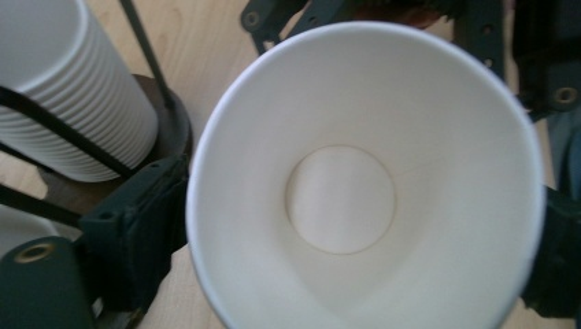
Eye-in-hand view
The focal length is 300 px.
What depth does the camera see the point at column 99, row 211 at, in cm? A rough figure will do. 6 cm.
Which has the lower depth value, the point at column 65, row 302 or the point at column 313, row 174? The point at column 65, row 302.
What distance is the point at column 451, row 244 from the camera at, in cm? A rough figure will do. 8 cm.
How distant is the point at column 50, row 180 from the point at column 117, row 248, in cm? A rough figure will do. 19 cm.
